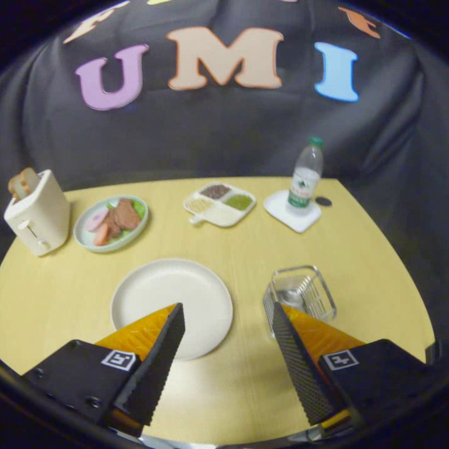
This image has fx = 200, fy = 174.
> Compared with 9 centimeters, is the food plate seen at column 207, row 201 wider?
yes
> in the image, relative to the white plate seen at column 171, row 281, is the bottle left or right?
right
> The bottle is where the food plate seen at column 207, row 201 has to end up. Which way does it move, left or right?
right
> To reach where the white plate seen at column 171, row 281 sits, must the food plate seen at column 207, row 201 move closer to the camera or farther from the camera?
closer
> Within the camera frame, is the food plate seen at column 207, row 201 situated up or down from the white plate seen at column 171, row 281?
up
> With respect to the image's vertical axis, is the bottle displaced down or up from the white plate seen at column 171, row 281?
up
